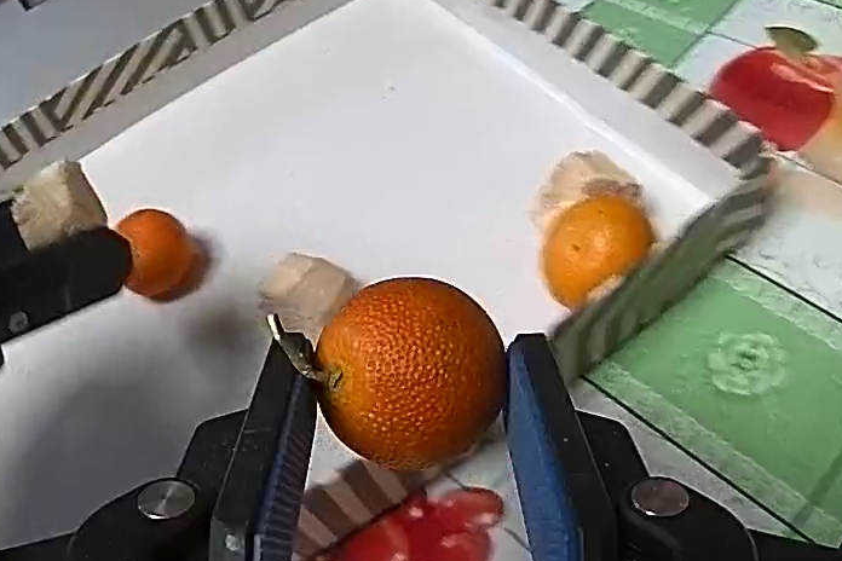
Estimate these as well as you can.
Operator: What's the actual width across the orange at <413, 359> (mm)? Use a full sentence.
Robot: The orange at <413, 359> is approximately 28 millimetres in width.
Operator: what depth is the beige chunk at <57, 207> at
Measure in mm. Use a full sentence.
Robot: Along the camera's viewing axis, the beige chunk at <57, 207> is 174 millimetres out.
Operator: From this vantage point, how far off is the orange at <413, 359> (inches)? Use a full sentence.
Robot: The orange at <413, 359> appears at a camera distance of 4.3 inches.
